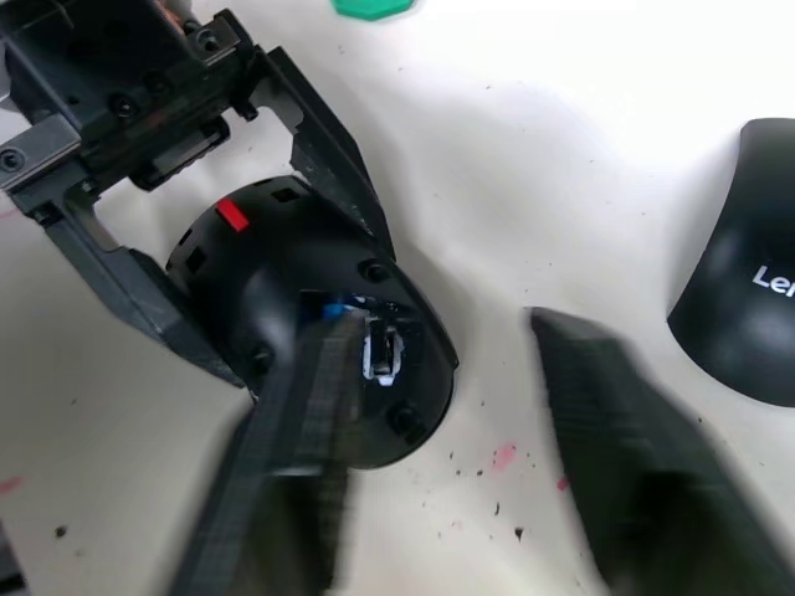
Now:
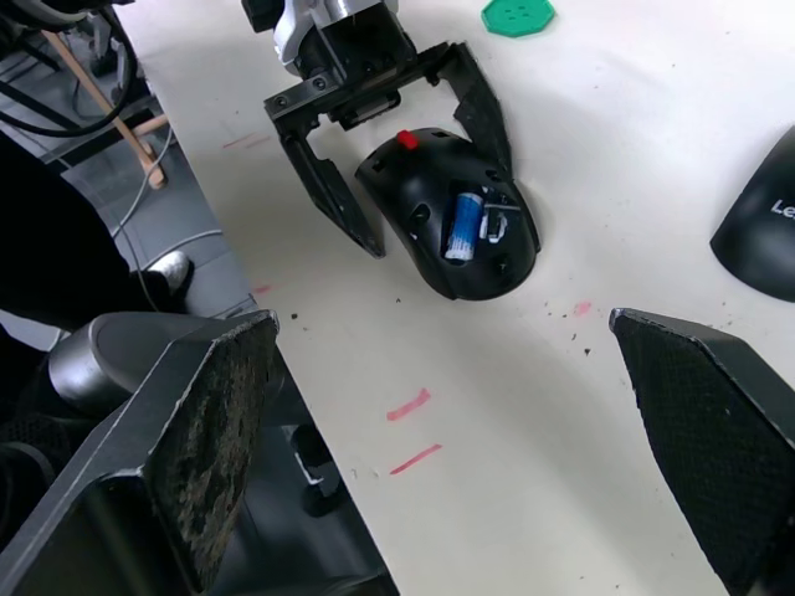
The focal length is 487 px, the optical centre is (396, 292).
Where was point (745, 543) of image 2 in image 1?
on the gripper
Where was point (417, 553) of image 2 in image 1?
out of view
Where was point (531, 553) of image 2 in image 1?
out of view
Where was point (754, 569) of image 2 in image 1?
on the gripper
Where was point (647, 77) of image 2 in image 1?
[554, 68]
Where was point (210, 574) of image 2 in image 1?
on the gripper
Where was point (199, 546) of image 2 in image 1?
on the gripper
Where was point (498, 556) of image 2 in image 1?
out of view
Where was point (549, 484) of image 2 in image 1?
out of view
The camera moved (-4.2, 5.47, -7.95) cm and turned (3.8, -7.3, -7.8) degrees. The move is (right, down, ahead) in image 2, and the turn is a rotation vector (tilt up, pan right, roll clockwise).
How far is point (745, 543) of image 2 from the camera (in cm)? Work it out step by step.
Same point in image 1: it moves with the camera, so can't triangulate
Estimated depth ≈ 6.5 cm
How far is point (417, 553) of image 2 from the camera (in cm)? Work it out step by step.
Same point in image 1: out of view, so can't triangulate
Estimated depth ≈ 17.0 cm
